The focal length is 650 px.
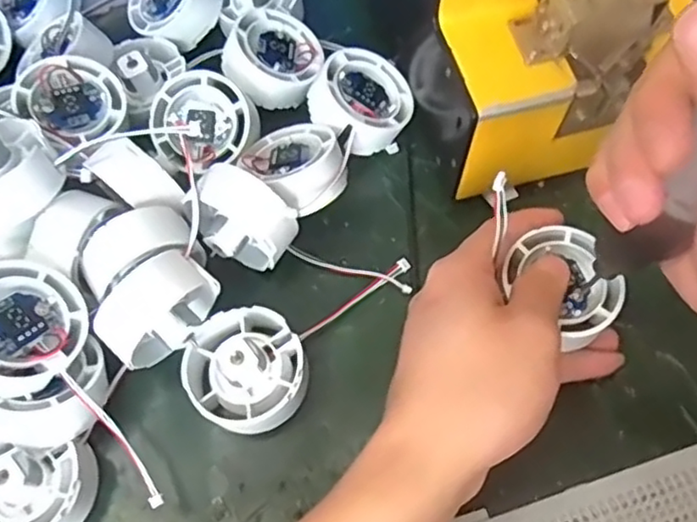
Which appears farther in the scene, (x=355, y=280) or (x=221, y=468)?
(x=355, y=280)

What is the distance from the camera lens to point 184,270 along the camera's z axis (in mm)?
298

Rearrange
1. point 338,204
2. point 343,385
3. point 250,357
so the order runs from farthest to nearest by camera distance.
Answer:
point 338,204, point 343,385, point 250,357

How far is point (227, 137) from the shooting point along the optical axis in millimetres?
344

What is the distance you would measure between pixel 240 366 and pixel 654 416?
190 mm

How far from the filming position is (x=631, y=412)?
30.0 cm

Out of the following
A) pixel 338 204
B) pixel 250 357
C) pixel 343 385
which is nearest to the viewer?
pixel 250 357

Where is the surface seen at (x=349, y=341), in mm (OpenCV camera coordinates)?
(1, 40, 321)

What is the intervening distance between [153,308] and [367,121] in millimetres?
144

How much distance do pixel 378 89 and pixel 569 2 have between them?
11.3 centimetres

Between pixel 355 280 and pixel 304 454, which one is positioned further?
pixel 355 280

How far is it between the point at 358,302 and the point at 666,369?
0.495 feet

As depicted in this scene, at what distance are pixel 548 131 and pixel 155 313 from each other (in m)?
0.20

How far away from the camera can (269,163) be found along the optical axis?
0.33 m

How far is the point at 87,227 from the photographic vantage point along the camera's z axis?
0.30 metres

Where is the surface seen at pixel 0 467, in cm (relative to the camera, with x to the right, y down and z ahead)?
(-14.4, 8.5, 26.9)

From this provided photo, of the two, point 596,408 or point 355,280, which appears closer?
point 596,408

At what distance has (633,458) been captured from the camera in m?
0.29

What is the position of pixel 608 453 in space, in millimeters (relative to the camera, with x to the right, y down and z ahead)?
(117, 87, 292)

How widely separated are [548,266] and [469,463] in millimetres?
102

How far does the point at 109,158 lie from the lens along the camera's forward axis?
31.6cm

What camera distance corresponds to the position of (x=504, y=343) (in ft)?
0.77

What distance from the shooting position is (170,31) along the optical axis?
38.1 cm
